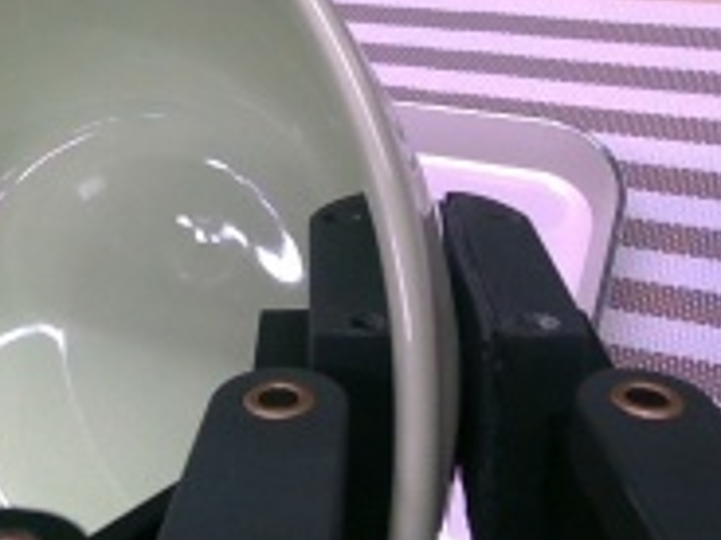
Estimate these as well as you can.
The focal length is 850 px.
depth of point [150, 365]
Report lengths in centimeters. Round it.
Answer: 17 centimeters
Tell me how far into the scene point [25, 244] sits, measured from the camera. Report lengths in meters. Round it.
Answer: 0.17 meters
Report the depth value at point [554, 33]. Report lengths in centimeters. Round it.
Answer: 32 centimeters
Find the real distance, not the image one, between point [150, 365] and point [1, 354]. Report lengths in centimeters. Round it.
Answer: 3 centimeters
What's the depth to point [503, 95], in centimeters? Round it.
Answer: 31 centimeters
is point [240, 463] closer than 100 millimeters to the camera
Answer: yes
